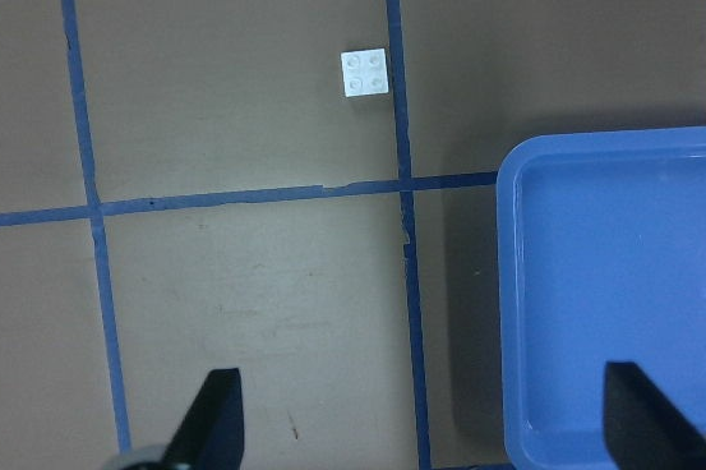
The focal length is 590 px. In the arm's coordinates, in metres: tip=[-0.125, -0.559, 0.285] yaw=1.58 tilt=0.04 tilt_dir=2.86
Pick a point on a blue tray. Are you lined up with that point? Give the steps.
Blue tray: pixel (640, 234)
Where the gripper would land: (387, 211)
Error right in the image ≈ 0.194 m
Error up in the image ≈ -0.021 m
Image right, in the arm's axes = (cos(yaw), sin(yaw)) = (cos(1.58), sin(1.58)) = (-0.009, 1.000)
Image up, in the arm's axes = (-sin(yaw), cos(yaw)) = (-1.000, -0.009)
Move = error right * image right + error up * image up = 0.194 * (-0.009, 1.000) + (-0.021) * (-1.000, -0.009) = (0.019, 0.194) m
Target = tip + move = (-0.125, -0.559) + (0.019, 0.194) = (-0.106, -0.365) m
Length of the move = sqrt(0.019^2 + 0.194^2) = 0.195 m
Lined up (within 0.02 m)? 0.195 >= 0.02, so no
